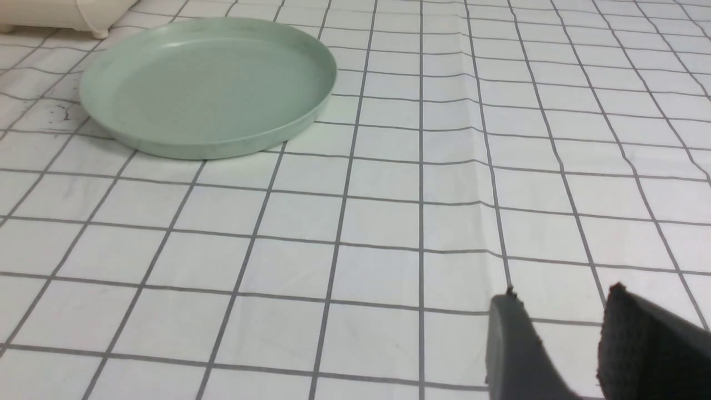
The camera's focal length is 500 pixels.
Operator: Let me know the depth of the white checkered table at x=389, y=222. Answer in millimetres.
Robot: Roughly 281 mm
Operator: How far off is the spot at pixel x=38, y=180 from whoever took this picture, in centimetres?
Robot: Roughly 31.1 cm
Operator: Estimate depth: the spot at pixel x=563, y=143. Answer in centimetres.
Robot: Roughly 33.2 cm
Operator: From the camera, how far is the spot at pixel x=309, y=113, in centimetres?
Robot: Roughly 33.5 cm
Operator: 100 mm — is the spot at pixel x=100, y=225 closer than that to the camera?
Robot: No
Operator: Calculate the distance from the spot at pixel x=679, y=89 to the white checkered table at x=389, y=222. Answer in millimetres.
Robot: Roughly 261 mm
